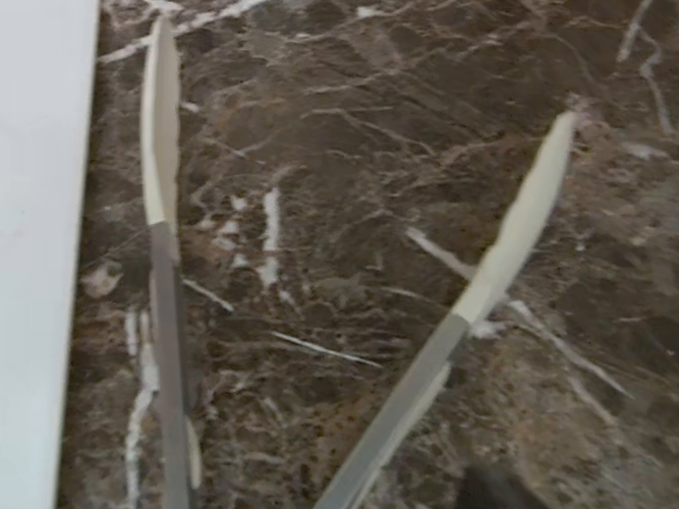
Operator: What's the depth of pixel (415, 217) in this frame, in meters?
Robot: About 0.282 m.
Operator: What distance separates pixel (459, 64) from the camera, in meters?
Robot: About 0.308 m.
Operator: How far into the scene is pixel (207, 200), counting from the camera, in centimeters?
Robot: About 27.1 cm.
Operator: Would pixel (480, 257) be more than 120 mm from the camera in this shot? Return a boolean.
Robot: True
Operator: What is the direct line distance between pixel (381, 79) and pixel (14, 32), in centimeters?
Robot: About 17.2 cm.
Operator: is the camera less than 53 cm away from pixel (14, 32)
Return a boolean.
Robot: True
